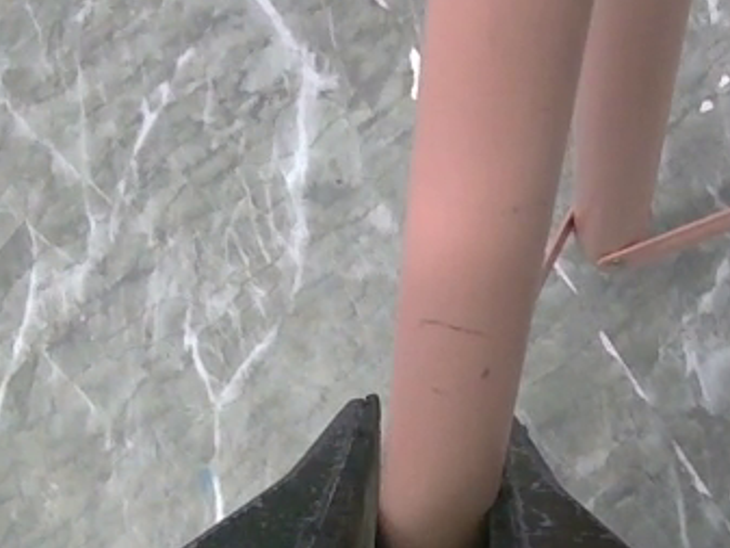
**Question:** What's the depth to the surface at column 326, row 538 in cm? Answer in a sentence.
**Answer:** The surface at column 326, row 538 appears at a camera distance of 9.2cm.

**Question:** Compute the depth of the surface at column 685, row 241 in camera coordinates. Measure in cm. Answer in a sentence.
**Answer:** The surface at column 685, row 241 lies at roughly 27.2cm from the camera.

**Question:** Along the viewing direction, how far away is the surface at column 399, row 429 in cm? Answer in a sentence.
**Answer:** Measured from the camera, the surface at column 399, row 429 is 10.3cm away.

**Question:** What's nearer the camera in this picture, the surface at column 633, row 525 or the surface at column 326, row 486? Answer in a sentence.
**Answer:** Comparing the surface at column 633, row 525 with the surface at column 326, row 486, the nearer to the camera is the surface at column 326, row 486.

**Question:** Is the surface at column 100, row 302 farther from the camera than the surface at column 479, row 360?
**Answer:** yes

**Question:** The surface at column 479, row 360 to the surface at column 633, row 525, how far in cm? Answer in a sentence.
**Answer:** A string stretched from the surface at column 479, row 360 to the surface at column 633, row 525 would measure 18.1cm.

